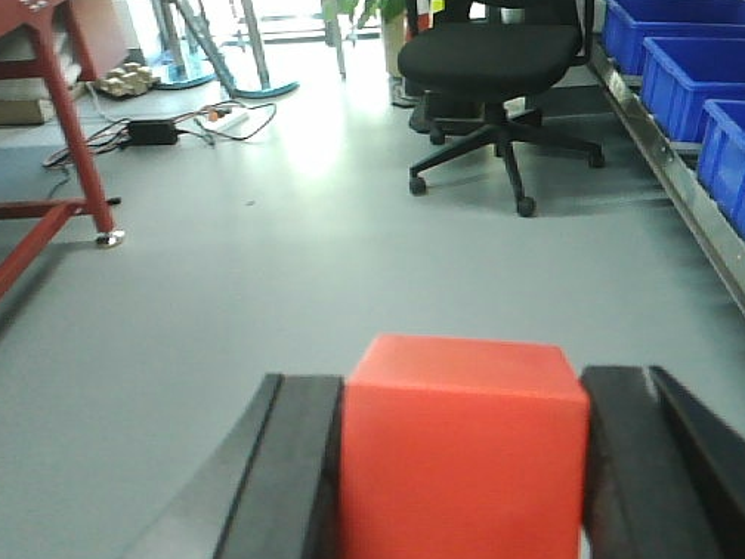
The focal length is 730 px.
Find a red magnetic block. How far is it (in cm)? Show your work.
Position in the image: (464, 432)
Edge pixels: (342, 466), (583, 472)
Span in pixels = sqrt((583 - 342)^2 + (472 - 466)^2) = 241 px
True span ≈ 3.1 cm
Distance from the camera = focal length * true span / span in pixels = 730 * 3.1 / 241 = 9.4 cm
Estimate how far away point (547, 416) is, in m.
0.093
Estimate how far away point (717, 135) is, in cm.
150.8
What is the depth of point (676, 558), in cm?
7.5
